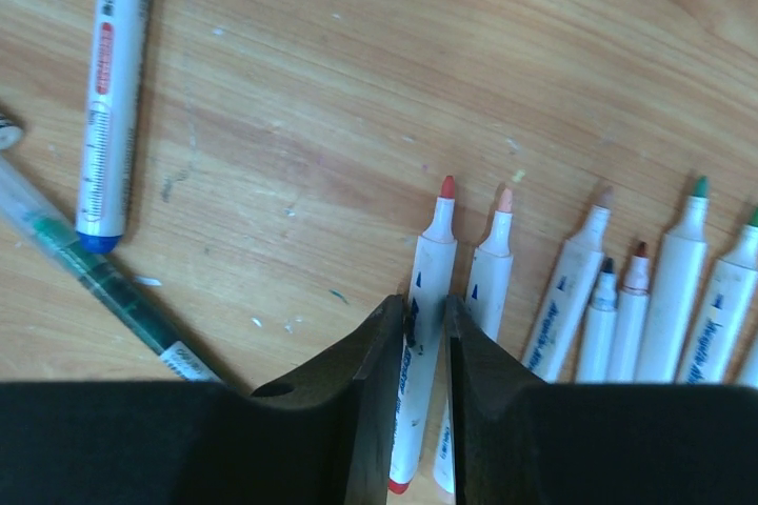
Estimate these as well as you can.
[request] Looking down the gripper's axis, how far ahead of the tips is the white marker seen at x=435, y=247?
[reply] 0.4 in
